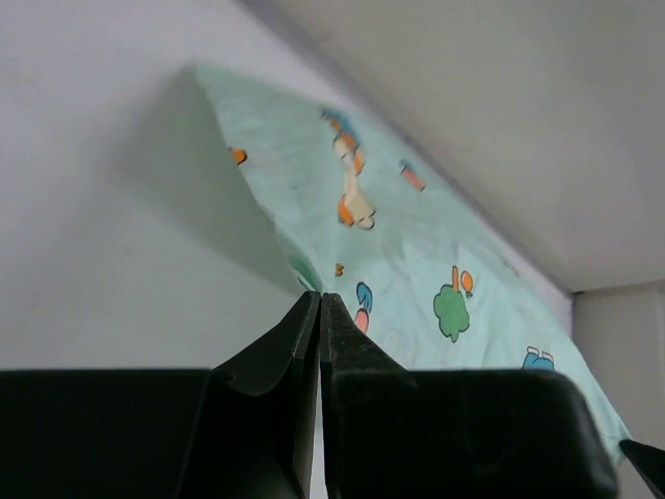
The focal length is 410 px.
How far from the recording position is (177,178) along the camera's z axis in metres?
0.363

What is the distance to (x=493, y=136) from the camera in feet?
1.893

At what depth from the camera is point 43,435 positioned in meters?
0.031

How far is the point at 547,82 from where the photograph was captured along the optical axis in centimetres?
47.9

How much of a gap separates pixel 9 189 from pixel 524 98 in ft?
1.766

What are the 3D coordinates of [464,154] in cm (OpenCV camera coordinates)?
(19.9, -15.5, 62.2)

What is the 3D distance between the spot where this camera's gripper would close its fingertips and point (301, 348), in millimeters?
58

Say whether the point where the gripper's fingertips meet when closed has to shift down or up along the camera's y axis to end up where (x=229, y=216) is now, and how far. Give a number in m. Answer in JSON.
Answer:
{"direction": "up", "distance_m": 0.053}

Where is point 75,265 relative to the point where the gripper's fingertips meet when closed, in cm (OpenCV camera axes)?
(-18.9, -0.9, 15.1)

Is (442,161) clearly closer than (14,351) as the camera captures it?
No

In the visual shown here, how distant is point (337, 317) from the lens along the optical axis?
0.114 m

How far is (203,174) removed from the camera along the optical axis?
37.9 cm

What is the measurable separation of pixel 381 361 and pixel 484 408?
52 millimetres

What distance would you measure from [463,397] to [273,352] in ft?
0.202

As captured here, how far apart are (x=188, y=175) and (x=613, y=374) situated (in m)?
0.893

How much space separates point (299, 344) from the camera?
0.094 metres

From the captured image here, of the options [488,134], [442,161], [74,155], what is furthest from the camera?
[442,161]

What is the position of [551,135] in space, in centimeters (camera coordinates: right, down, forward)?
(29.4, -16.3, 55.0)

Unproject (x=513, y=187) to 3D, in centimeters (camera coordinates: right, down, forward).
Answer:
(29.2, -11.1, 66.3)

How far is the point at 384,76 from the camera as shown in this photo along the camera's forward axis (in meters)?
0.528

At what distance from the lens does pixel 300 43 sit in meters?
0.492

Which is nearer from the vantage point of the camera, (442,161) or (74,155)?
(74,155)

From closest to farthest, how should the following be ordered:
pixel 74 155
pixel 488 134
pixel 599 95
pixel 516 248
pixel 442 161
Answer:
pixel 74 155
pixel 599 95
pixel 488 134
pixel 442 161
pixel 516 248

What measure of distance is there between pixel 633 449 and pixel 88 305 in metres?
0.568

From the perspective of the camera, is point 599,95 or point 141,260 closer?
point 141,260

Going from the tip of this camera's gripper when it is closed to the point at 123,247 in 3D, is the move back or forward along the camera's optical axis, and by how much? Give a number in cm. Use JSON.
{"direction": "forward", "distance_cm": 17.5}

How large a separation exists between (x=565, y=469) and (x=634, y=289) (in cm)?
104.8
